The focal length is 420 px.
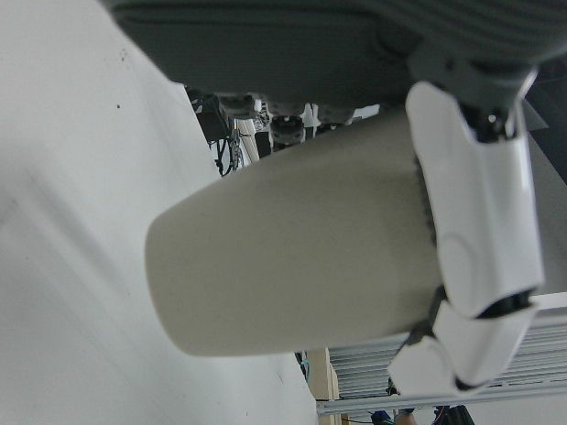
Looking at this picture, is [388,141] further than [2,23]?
No

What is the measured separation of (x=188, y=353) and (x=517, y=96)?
119 mm

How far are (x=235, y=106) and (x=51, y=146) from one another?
0.233 m

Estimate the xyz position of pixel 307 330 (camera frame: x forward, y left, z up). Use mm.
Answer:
(117, -7, -33)

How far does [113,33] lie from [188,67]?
1.367 ft

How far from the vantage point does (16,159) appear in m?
0.287

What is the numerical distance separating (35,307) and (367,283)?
262mm

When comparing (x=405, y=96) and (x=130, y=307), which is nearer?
(x=405, y=96)

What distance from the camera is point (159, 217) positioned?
14.1 cm

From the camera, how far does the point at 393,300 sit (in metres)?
0.105

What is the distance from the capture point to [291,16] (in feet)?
0.232

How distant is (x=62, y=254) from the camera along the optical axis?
31.7 cm

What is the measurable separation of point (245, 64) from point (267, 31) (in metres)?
0.010

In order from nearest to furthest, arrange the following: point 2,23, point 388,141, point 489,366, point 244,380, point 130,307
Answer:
point 489,366 < point 388,141 < point 2,23 < point 130,307 < point 244,380

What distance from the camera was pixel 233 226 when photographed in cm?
12.1

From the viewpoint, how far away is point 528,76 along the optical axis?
0.066 metres

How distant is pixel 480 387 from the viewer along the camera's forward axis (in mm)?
92

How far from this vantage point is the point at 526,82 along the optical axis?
67mm

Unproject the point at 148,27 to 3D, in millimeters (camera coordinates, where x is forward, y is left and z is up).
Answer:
(75, 24, 33)

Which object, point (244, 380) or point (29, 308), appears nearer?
point (29, 308)

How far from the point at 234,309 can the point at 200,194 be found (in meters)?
0.038

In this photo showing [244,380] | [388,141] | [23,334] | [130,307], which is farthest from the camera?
[244,380]

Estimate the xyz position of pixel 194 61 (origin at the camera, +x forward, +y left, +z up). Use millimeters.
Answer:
(83, 17, 30)
